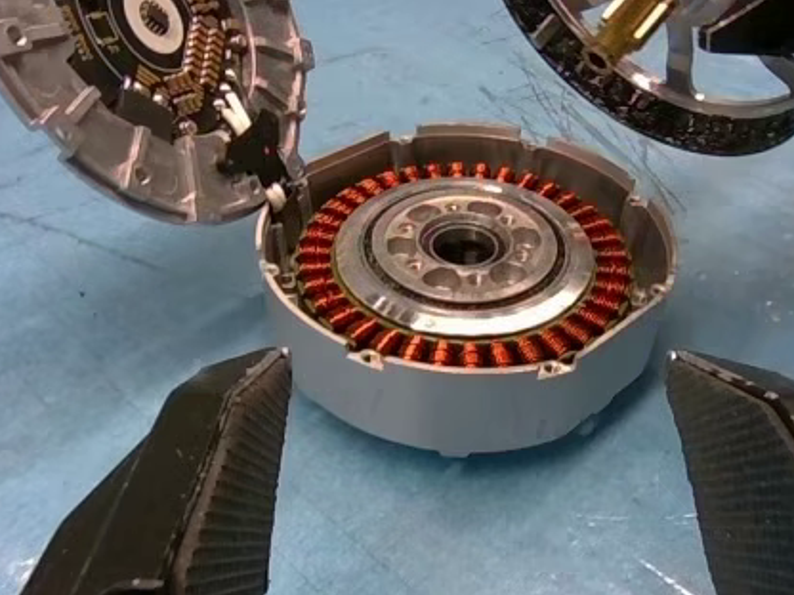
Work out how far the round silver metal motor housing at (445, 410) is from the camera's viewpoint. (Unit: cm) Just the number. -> 14.4
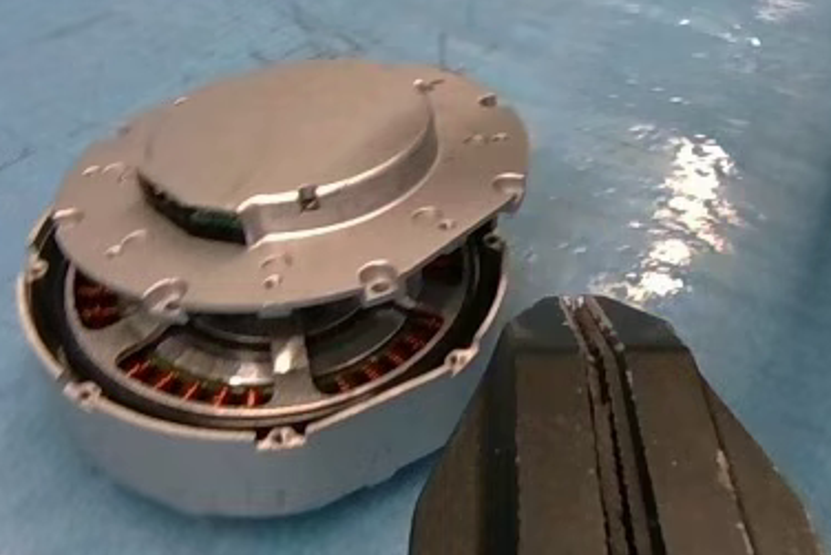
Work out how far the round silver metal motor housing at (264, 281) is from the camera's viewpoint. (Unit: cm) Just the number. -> 14.4
